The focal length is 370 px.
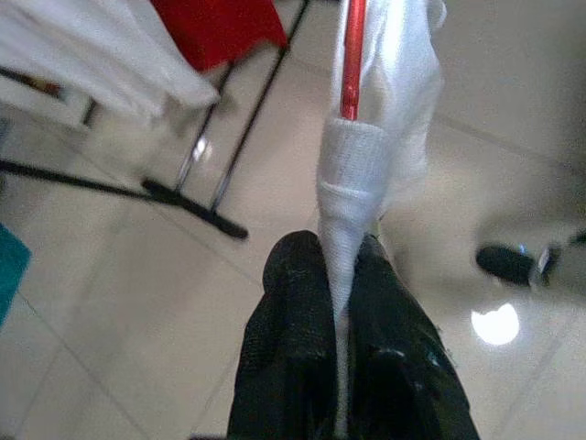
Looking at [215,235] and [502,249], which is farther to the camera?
[215,235]

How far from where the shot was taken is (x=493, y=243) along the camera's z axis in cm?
74.9

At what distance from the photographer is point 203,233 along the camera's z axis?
103.2 cm

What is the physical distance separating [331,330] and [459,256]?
78.4 centimetres

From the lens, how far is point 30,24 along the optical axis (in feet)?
1.84

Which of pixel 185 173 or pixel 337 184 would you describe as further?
pixel 185 173

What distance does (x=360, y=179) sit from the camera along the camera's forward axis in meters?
0.07

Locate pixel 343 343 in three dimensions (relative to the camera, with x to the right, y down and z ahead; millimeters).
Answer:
(8, 21, 65)

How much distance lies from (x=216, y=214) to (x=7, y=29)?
578 millimetres

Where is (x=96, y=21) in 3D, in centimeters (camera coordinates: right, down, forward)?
(-31.3, -31.6, 57.5)

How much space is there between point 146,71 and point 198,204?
428 millimetres

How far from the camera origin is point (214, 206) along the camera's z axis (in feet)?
3.39

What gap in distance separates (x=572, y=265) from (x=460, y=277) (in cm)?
34.0

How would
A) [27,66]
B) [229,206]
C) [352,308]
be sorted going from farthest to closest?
[229,206] → [27,66] → [352,308]

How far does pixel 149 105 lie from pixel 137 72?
10.4cm

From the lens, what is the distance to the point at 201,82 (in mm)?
791

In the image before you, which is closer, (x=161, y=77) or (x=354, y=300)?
(x=354, y=300)

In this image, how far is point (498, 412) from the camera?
28.17 inches

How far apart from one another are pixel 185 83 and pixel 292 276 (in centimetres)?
79.2

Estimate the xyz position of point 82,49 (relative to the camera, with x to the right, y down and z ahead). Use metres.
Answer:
(-0.363, -0.296, 0.624)

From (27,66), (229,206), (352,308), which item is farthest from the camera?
(229,206)

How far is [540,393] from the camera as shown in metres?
0.69

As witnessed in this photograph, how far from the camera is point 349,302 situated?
2.52 inches
